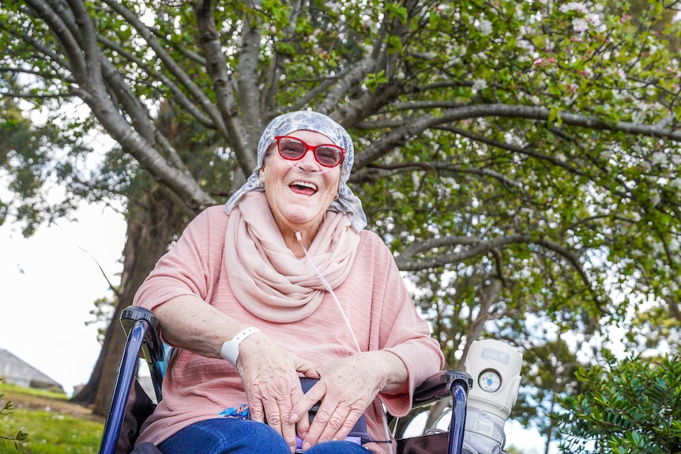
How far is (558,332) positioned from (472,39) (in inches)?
171

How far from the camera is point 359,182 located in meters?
6.20

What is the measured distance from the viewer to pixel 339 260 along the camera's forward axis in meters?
2.45

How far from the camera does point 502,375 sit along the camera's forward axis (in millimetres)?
2445

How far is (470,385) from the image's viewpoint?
6.64ft

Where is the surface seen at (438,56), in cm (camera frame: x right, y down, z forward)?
(94, -163, 616)

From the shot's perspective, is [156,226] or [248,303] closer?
[248,303]

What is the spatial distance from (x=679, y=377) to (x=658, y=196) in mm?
3764

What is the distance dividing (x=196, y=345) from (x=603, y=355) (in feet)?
7.03

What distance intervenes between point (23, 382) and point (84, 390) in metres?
8.29

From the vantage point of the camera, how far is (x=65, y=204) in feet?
35.4

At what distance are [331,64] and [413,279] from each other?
8.93 m

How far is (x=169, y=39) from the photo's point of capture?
21.9ft

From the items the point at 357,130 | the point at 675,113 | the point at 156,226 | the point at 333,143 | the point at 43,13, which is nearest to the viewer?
the point at 333,143

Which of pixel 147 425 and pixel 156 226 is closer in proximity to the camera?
pixel 147 425

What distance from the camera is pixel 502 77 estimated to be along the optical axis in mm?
5723

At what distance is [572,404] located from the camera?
3.02 meters

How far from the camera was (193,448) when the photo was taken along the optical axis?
178 centimetres

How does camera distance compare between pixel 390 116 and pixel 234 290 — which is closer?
pixel 234 290

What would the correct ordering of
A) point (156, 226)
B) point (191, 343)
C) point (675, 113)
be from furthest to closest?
point (156, 226) → point (675, 113) → point (191, 343)

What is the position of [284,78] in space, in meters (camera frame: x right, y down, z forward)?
(-0.64, -1.69, 7.36)

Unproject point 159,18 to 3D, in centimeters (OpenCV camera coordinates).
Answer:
(-187, -215, 666)

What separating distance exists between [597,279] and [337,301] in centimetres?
661
